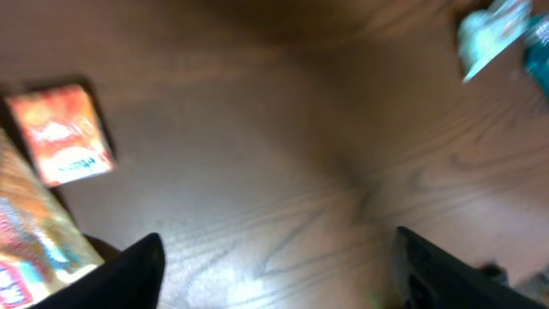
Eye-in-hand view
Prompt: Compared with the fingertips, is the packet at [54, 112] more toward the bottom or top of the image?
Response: top

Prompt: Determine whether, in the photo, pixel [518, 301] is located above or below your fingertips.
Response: below

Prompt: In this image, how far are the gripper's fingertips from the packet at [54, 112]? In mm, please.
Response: 228

